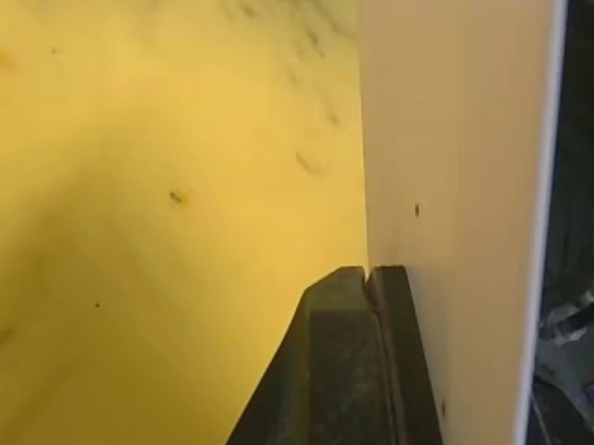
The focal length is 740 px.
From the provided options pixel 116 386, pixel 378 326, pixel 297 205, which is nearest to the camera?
pixel 378 326

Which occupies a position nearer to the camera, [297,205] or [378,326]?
[378,326]

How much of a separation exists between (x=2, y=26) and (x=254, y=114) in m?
0.068

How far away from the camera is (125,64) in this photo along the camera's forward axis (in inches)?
7.04

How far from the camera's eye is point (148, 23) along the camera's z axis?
0.637 feet

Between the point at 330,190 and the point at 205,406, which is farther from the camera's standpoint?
the point at 330,190

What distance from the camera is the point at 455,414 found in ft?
0.197

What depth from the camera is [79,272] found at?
136 mm

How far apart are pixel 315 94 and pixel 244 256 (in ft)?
0.271

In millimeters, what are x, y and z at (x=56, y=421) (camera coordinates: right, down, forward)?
(-37, 31, 116)

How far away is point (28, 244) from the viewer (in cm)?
13.2

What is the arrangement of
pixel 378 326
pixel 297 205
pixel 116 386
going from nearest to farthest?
pixel 378 326
pixel 116 386
pixel 297 205

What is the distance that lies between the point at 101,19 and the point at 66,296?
0.266 feet

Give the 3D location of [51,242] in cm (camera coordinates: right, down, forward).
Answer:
(-4.4, 0.4, 13.5)

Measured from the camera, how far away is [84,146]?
155 mm

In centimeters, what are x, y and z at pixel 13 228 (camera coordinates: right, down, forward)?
(-4.9, 0.1, 13.1)

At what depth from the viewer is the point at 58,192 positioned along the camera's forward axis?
0.143m

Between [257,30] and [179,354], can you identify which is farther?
[257,30]

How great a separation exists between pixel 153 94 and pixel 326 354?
4.80 inches

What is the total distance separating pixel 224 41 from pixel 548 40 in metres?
0.176

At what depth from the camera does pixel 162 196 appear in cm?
16.2

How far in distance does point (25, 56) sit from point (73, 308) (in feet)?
0.196

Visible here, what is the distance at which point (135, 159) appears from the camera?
16.3 cm
